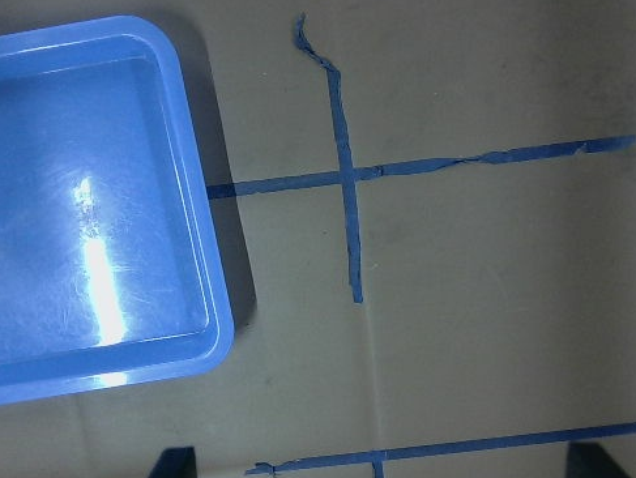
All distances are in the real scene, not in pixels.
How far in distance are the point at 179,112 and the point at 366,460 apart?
32.0 centimetres

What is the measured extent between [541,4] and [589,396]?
12.33 inches

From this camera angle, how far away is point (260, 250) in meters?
0.47

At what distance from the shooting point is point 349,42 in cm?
43.7

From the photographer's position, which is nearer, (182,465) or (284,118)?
(182,465)

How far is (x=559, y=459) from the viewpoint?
0.51 m

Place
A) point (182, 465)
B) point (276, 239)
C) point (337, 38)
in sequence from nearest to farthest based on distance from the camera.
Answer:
point (182, 465), point (337, 38), point (276, 239)

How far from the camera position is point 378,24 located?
0.43 meters

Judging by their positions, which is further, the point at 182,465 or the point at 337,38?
the point at 337,38

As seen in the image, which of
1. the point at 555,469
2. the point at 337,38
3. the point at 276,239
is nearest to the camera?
the point at 337,38

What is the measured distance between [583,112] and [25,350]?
1.561 ft

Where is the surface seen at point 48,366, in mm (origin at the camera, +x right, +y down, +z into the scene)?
(-215, 102, 490)

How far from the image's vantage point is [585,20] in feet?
1.41

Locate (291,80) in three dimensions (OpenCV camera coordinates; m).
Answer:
(-0.019, -0.117, 0.444)

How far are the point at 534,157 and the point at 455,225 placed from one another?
7.8cm

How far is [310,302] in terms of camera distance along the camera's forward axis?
482mm

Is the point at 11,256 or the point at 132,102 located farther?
the point at 11,256

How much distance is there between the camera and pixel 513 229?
0.46 m

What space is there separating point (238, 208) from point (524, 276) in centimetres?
23.1

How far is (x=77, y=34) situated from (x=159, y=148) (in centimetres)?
9.4

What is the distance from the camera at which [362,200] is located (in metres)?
0.46

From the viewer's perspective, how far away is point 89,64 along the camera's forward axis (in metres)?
0.44

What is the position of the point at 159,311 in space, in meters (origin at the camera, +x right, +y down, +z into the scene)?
(-0.126, 0.058, 0.486)
